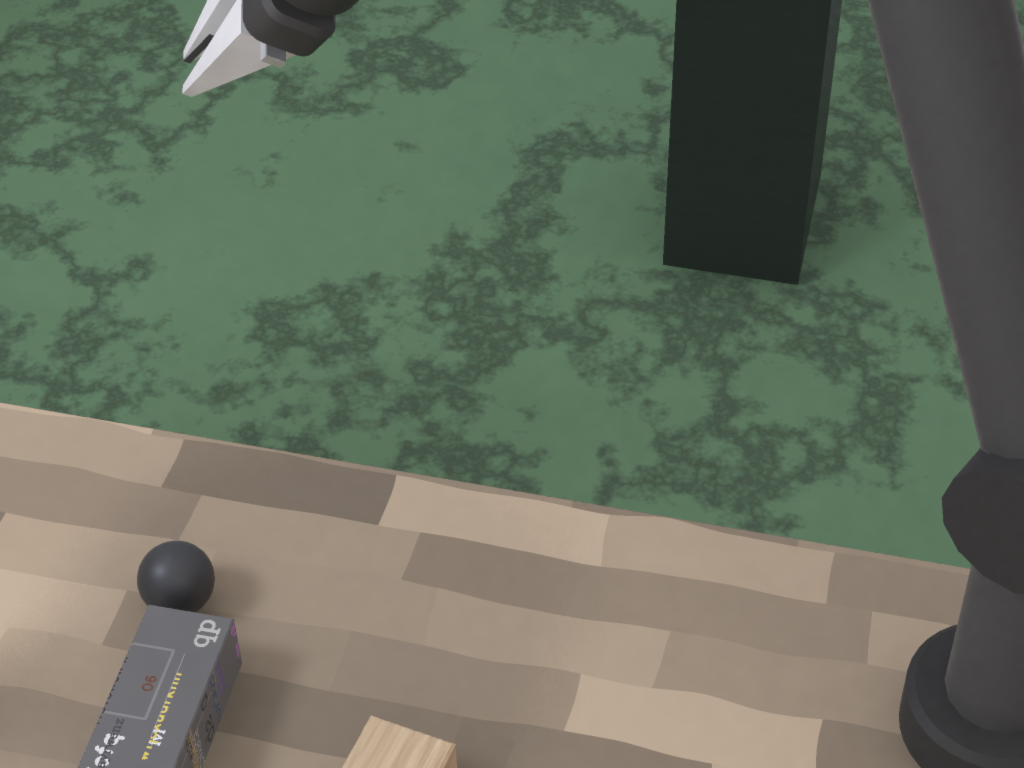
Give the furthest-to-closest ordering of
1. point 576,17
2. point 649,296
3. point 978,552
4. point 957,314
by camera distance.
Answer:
point 576,17 → point 649,296 → point 978,552 → point 957,314

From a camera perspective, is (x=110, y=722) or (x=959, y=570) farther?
(x=959, y=570)

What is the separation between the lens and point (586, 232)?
7.787 feet

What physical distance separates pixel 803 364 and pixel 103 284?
0.808 meters

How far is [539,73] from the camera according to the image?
8.505 ft

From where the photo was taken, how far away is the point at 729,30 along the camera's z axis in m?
2.075

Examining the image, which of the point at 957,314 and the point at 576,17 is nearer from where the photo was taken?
the point at 957,314

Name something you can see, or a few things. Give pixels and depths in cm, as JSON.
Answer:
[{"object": "ball", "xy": [176, 576], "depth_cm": 101.6}]

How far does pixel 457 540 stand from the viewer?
42.40 inches

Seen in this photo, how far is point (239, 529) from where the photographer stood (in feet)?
3.559

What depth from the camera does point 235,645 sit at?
1004 millimetres

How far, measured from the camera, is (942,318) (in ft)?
7.420

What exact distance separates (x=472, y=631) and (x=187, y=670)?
0.151 m

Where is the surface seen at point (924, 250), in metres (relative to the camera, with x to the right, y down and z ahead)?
(0.482, -0.156, 2.342)

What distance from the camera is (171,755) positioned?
3.078 feet

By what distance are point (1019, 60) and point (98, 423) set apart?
23.58 inches

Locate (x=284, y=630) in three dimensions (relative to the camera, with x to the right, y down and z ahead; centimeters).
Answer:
(-11.8, 12.7, 103.6)

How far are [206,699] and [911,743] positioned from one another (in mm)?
341
